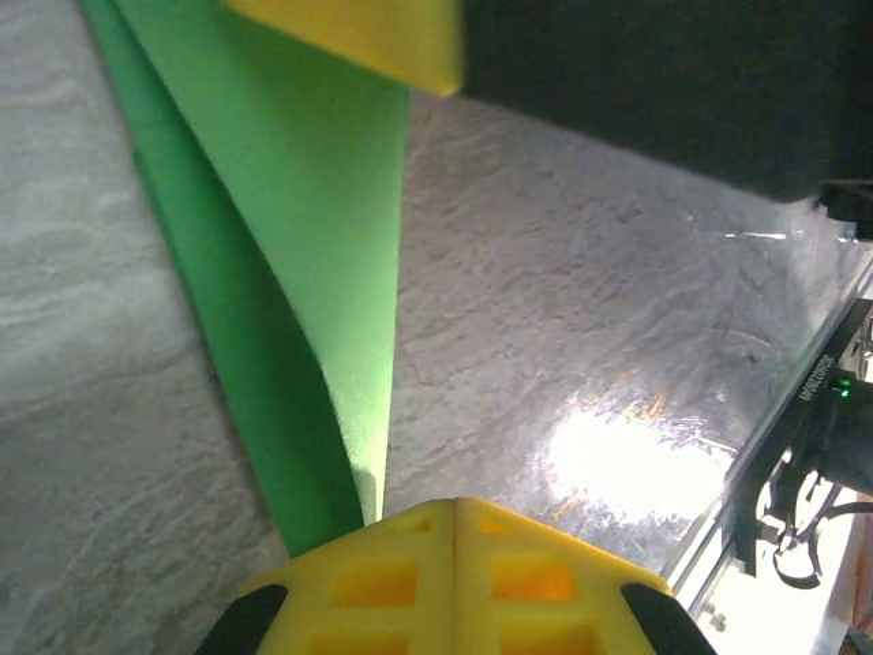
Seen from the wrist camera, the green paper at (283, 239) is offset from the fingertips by 1.0 in left.
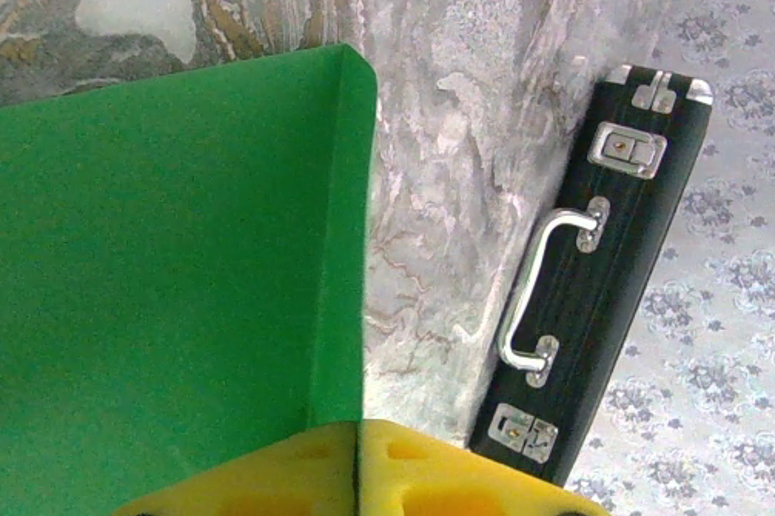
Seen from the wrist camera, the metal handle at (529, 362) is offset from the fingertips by 4.4 in right.
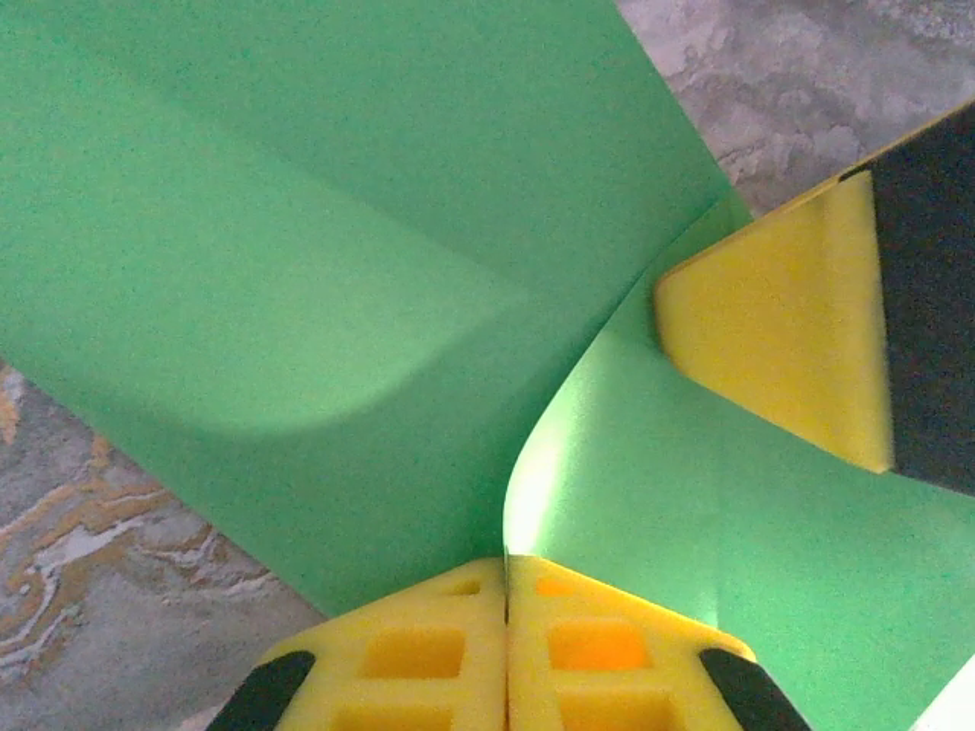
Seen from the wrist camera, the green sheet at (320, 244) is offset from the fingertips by 1.0 in left.
